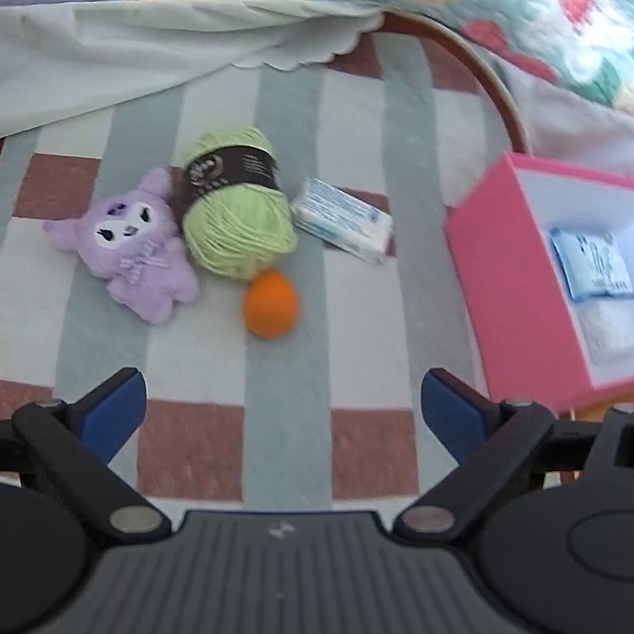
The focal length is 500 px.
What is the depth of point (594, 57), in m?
0.372
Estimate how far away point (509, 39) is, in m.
0.381
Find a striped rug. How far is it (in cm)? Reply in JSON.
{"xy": [207, 448], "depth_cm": 32.0}
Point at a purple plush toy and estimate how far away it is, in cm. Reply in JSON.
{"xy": [133, 248], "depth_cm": 34.4}
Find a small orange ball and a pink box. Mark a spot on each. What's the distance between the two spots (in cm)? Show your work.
Small orange ball: at (269, 304), depth ≈ 34.7 cm
Pink box: at (507, 292), depth ≈ 36.9 cm
Difference in the image plane ≈ 18.9 cm
Depth difference = 36.9 - 34.7 = 2.2 cm
Distance = √(difference in the image plane² + depth difference²) = √(18.9² + 2.2²) = 19.0 cm
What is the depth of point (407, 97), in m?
0.501
